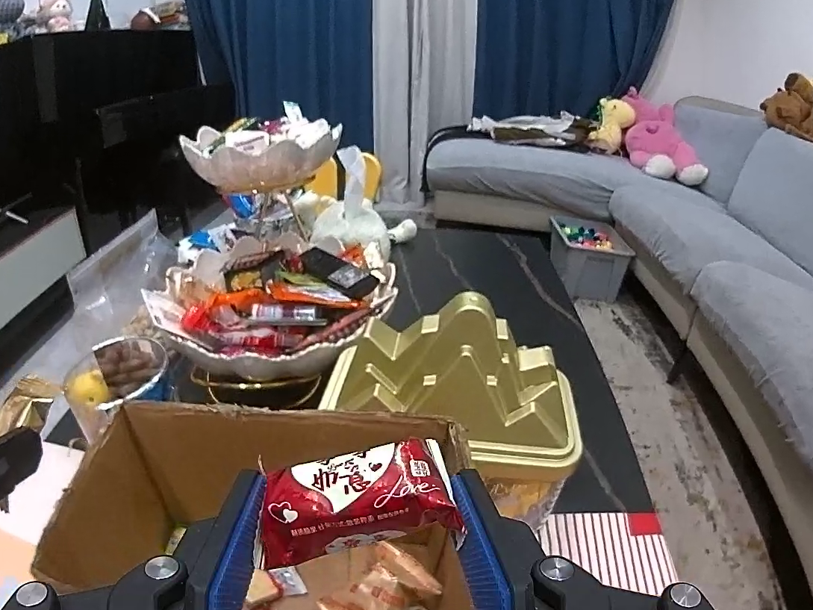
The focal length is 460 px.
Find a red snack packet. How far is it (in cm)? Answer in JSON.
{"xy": [369, 496], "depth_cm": 10.3}
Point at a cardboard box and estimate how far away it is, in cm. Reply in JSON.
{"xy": [162, 467], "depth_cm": 32.0}
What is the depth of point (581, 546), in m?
0.353
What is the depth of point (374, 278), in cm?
48.2
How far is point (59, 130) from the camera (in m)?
1.292
